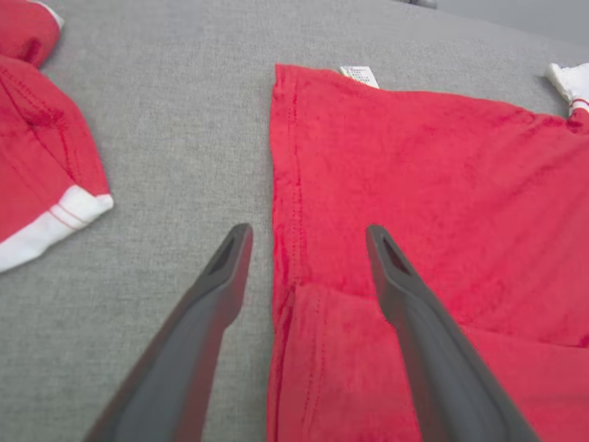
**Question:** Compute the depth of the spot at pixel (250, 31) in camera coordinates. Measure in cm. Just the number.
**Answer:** 23.7

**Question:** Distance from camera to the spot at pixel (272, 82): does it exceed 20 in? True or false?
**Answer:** false

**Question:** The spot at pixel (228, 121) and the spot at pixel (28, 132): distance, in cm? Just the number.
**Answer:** 10.9

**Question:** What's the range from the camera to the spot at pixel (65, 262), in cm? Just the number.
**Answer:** 15.5

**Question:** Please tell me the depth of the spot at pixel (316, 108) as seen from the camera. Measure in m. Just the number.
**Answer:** 0.202

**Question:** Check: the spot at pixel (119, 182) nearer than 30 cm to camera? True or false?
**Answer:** true

